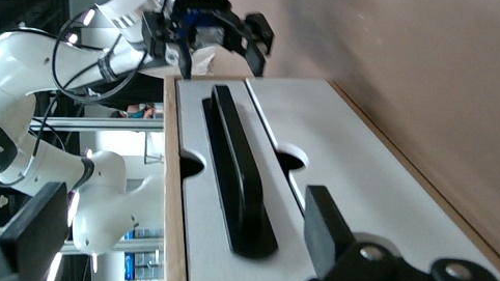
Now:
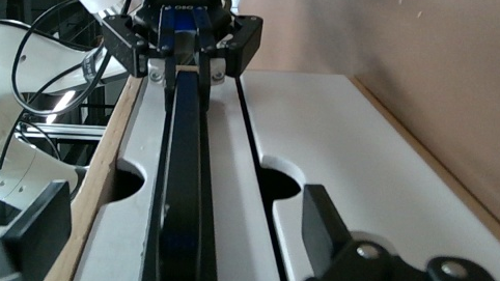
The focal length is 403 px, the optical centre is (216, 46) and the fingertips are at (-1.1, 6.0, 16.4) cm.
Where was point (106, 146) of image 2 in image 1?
[170, 140]
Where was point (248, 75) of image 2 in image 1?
[252, 78]
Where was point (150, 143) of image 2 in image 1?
[200, 137]
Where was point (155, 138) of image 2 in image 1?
[202, 134]
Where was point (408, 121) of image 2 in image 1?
[378, 121]
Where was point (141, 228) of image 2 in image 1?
[214, 192]
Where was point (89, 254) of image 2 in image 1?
[188, 207]
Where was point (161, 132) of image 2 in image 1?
[205, 129]
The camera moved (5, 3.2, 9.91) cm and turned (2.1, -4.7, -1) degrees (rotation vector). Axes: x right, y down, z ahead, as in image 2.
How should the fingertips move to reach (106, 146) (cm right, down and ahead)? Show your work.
In image 1: (170, 140)
Lens distortion: small
With the camera's turn undone = (170, 140) rotated by (-2.1, 4.7, 1) degrees = (201, 155)
Shift in x = 201 - 106 = 95 px
Pixels from centre = 201 - 216 = -15 px
Depth = (focal length * move right - pixels from centre * move ahead) / shift = (403 * 5 - (-15) * 9.91) / 95 = (2015 - (-148.65)) / 95 = 2163.65 / 95 = 22.8 cm
Right of the camera = (x - centre x) * depth / focal length = (106 - 216) * 22.8 / 403 = -6.2 cm
Down from the camera = (y - centre y) * depth / focal length = (146 - 46) * 22.8 / 403 = 5.7 cm
From the fingertips = (right, down, depth) - fingertips = (-6.2, 5.7, 22.8) - (-1.1, 6.0, 16.4) = (-5.1, -0.3, 6.4) cm
Between the fingers? no
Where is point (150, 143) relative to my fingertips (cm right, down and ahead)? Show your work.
In image 1: (200, 137)
Lens distortion: small
With the camera's turn undone = (200, 137) rotated by (-2.1, 4.7, 1) degrees = (231, 153)
Shift in x = 231 - 150 = 81 px
Pixels from centre = 231 - 216 = 15 px
Depth = (focal length * move right - pixels from centre * move ahead) / shift = (403 * 5 - 15 * 9.91) / 81 = (2015 - 148.65) / 81 = 1866.35 / 81 = 23.0 cm
Right of the camera = (x - centre x) * depth / focal length = (150 - 216) * 23.0 / 403 = -3.8 cm
Down from the camera = (y - centre y) * depth / focal length = (143 - 46) * 23.0 / 403 = 5.5 cm
From the fingertips = (right, down, depth) - fingertips = (-3.8, 5.5, 23.0) - (-1.1, 6.0, 16.4) = (-2.7, -0.5, 6.6) cm
Between the fingers? no
